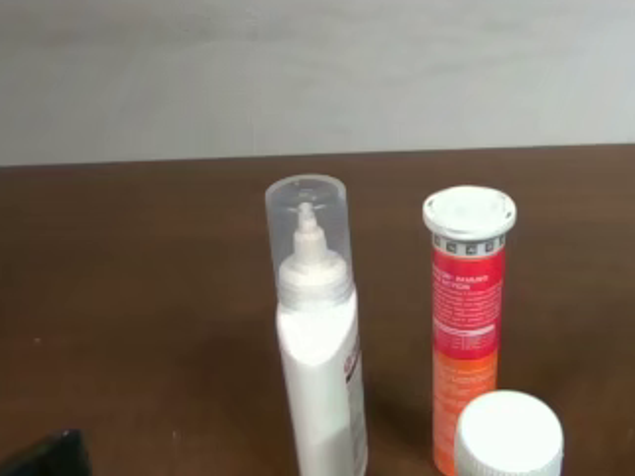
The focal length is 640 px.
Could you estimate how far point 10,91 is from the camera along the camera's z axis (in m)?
0.63

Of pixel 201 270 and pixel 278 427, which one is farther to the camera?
pixel 201 270

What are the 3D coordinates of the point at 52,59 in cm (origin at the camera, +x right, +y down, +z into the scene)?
(-23.8, -16.2, 61.5)

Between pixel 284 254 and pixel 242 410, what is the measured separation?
136mm

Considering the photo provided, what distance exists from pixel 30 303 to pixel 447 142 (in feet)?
1.24

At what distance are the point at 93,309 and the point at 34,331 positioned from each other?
0.04 m

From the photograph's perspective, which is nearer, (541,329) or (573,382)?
(573,382)

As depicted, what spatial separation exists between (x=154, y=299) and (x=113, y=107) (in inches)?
10.27

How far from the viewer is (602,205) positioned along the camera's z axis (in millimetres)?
495

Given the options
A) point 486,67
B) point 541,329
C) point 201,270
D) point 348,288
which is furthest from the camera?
point 486,67

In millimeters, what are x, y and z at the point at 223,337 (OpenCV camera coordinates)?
(-56, 61, 405)

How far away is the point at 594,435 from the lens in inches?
11.89

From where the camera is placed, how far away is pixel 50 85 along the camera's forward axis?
627mm

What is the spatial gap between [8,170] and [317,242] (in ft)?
1.72

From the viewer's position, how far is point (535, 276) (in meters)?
0.42

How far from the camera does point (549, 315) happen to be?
38.6 cm

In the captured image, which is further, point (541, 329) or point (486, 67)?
point (486, 67)

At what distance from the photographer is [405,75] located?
1.918 ft

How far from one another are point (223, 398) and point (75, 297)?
0.518 ft

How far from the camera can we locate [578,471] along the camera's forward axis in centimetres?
28.6

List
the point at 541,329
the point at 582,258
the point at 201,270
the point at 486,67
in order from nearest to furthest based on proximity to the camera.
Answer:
the point at 541,329, the point at 582,258, the point at 201,270, the point at 486,67

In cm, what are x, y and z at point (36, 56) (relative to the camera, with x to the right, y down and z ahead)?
(-25.1, -16.5, 61.4)

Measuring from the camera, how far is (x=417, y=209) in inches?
20.48
